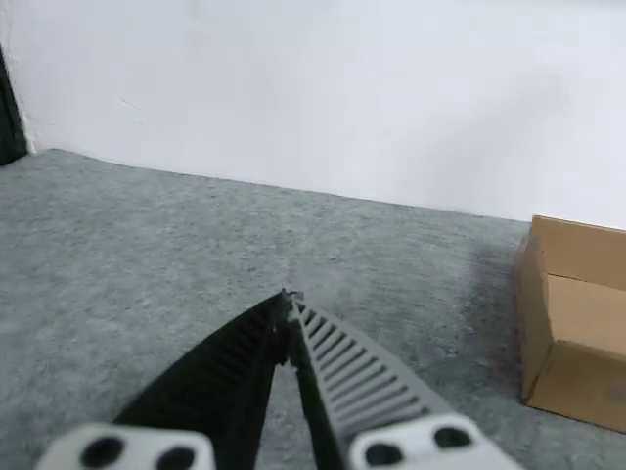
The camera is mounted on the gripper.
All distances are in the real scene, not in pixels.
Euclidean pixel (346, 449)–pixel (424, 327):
0.25 m
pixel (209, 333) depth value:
0.30 m
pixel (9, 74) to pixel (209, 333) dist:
0.44 m
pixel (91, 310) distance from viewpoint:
0.31 m
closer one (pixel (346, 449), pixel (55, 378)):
pixel (346, 449)
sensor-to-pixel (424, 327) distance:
0.31 m
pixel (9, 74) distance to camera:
0.51 m
